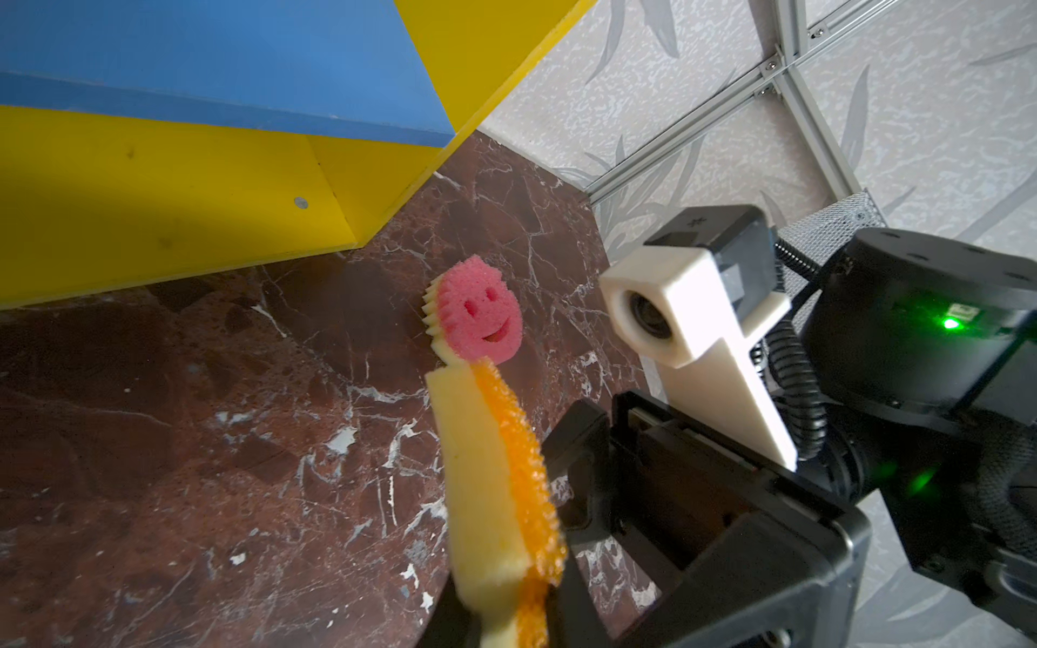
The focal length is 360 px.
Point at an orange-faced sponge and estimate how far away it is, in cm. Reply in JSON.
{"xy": [505, 543], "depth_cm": 6.7}
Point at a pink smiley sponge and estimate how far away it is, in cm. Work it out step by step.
Pixel: (473, 320)
Endpoints: (448, 270), (494, 363)
Size in the image = sqrt((494 - 448)**2 + (363 - 270)**2) = 104 px
True size ~ 9.2 cm
Depth = focal length * true size / size in the image = 360 * 9.2 / 104 = 31.8 cm
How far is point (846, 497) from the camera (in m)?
0.148
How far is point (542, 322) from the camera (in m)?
0.488
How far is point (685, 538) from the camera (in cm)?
14.9
